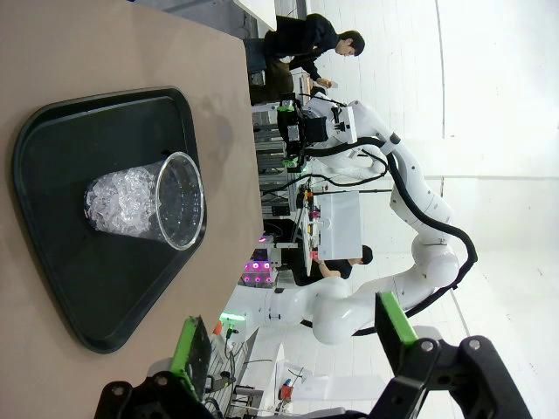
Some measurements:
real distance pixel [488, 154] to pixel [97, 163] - 4.34 m
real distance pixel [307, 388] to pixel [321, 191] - 2.23 m
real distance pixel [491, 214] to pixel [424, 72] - 2.13 m
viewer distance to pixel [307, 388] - 1.16 m
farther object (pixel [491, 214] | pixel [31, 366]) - pixel [491, 214]
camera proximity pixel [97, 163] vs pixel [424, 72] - pixel [97, 163]
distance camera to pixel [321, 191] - 3.13 m
